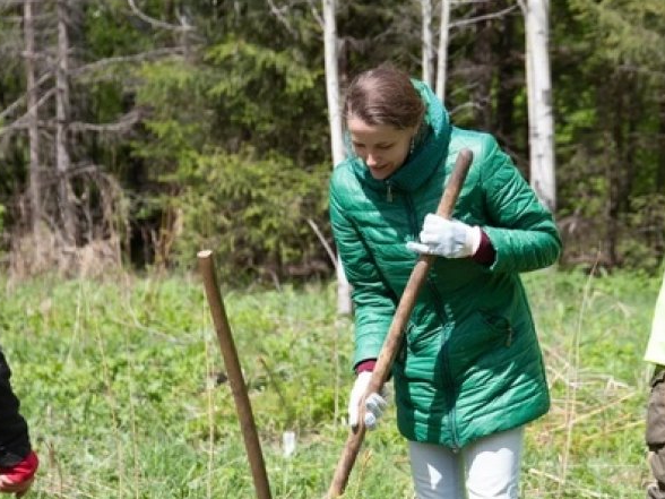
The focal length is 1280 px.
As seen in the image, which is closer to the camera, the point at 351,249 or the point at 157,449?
the point at 351,249

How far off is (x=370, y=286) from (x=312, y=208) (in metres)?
12.1

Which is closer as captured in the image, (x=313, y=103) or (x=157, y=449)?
(x=157, y=449)

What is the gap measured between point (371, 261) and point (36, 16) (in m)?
16.2

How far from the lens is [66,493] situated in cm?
522

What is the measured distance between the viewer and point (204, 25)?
51.4 ft

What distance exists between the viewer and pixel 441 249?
3.11 metres

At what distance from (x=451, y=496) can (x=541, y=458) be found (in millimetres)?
2308

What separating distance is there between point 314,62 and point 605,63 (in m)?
5.72

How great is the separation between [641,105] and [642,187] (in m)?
2.70

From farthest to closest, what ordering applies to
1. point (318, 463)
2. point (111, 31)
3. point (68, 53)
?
point (111, 31) → point (68, 53) → point (318, 463)

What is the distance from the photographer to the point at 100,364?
7641 millimetres

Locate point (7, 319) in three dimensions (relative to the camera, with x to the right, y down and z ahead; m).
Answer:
(-2.34, 0.51, 9.47)

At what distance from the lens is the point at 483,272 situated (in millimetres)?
3359

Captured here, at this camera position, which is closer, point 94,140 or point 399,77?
point 399,77

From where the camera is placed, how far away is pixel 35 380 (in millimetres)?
7430

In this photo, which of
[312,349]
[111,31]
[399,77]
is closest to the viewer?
[399,77]

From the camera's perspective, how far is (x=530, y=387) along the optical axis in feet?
11.0

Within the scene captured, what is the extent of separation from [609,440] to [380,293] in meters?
2.72

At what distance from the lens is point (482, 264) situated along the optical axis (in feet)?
10.5

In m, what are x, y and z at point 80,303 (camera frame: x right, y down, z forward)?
(-1.77, 0.39, 9.24)

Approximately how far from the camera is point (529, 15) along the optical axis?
42.8ft

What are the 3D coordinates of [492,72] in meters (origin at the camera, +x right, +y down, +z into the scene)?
(2.35, -2.58, 18.80)
